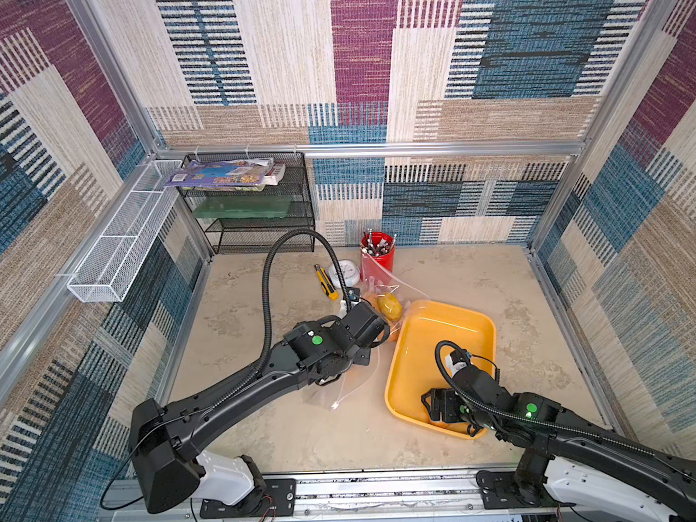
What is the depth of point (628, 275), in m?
0.843
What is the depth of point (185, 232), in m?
1.134
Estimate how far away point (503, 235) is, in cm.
124.4
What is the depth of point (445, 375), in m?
0.591
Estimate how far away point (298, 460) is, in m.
0.802
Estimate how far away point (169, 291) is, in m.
1.034
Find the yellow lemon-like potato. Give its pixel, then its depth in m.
(389, 306), 0.956 m
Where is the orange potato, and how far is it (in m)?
(370, 295), 0.984 m
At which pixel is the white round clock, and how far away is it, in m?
(349, 273), 1.119 m
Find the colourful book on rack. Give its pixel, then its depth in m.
(242, 174), 0.831 m
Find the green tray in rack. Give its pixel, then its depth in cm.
(245, 207), 99.9 cm
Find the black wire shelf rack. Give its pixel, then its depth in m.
(251, 202), 1.053 m
